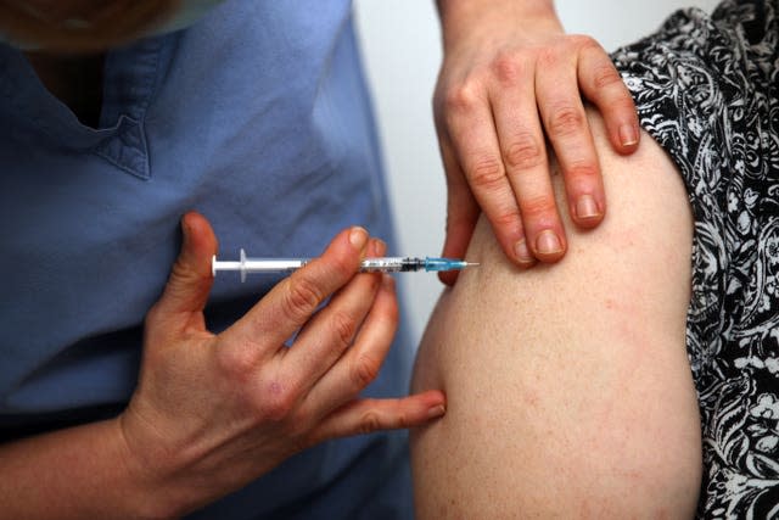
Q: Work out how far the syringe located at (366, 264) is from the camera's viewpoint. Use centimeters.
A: It's 64.7 centimeters away.
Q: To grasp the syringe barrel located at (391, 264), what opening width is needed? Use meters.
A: About 0.007 meters across.
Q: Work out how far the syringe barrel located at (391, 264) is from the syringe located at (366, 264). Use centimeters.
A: Somewhere around 1.3 centimeters.
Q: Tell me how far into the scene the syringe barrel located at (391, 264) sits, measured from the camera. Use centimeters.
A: 65.0 centimeters, roughly.
